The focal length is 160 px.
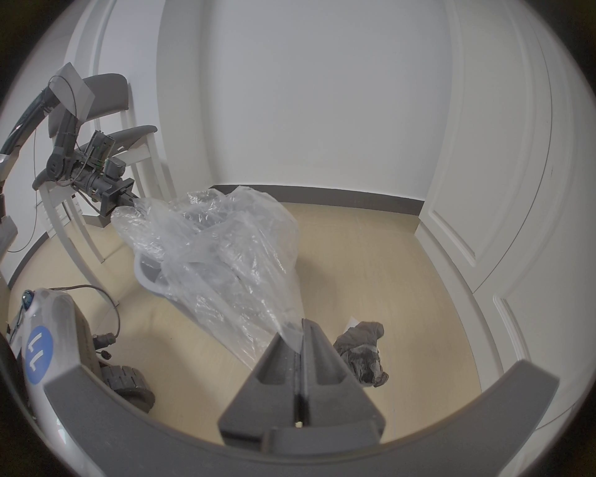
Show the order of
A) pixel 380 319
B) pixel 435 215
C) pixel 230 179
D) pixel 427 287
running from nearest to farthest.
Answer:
pixel 380 319
pixel 427 287
pixel 435 215
pixel 230 179

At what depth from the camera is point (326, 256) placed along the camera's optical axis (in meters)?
0.531

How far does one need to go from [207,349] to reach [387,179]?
36.86 inches

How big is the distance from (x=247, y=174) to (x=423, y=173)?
91.3 centimetres

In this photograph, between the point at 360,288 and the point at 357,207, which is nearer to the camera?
the point at 360,288

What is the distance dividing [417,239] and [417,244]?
0.038 m

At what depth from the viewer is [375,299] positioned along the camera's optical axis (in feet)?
1.290

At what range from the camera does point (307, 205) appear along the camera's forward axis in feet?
2.745

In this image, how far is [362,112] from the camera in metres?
0.552

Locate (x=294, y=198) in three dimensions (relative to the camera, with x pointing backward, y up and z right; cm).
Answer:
(-84.3, 21.2, -1.6)

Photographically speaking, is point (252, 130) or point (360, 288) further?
point (252, 130)

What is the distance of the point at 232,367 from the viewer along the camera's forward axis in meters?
0.260

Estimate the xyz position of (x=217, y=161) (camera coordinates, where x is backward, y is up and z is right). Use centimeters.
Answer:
(-77.5, 42.1, -43.8)

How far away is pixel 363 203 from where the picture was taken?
79.7 centimetres

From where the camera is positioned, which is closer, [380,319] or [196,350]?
[196,350]

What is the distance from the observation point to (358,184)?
0.753 m

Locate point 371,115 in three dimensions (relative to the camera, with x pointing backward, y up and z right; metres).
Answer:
(-0.552, 0.531, 0.318)

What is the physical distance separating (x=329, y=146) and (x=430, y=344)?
80.0 cm

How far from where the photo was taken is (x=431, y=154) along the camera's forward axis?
580 millimetres

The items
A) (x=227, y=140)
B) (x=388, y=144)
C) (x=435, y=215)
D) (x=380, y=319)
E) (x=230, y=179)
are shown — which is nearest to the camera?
(x=380, y=319)

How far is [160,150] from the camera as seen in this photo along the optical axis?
1.563ft

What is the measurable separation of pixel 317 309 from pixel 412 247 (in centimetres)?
47.0

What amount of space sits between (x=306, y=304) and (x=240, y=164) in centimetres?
74.6
